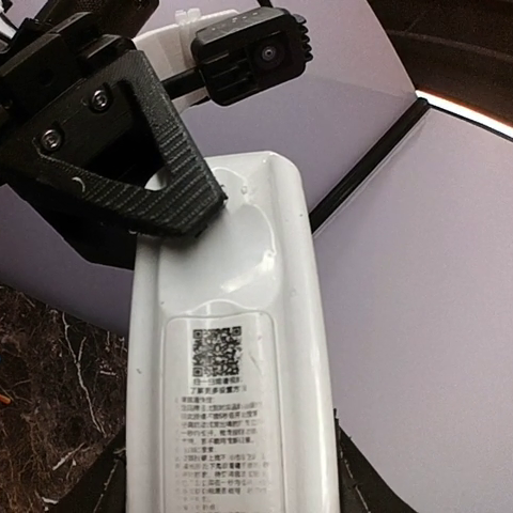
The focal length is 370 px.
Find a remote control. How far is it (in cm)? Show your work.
Position in the image: (254, 267)
Opposite edges: (129, 331), (324, 331)
Size in the image = 324 - 129 = 195 px
Actual size ≈ 4.5 cm
Distance = focal length * actual size / size in the image = 370 * 4.5 / 195 = 8.5 cm
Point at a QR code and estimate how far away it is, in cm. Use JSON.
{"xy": [216, 352], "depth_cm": 7.8}
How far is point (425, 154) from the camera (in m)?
0.76
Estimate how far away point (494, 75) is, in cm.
178.5
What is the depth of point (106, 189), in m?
0.09
